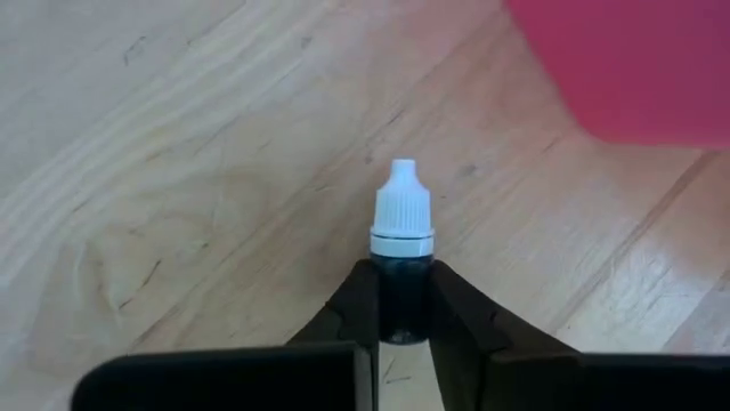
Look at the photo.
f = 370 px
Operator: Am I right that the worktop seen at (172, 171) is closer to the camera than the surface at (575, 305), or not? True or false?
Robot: True
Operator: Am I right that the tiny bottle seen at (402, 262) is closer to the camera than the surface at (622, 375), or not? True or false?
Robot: False
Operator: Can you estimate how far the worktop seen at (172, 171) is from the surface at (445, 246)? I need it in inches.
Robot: 3.2 inches or so.
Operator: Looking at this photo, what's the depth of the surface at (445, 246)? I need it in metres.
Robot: Depth: 0.115 metres.
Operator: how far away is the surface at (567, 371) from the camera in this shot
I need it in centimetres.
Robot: Roughly 3.9 centimetres.
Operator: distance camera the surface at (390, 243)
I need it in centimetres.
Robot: Its depth is about 9.6 centimetres.
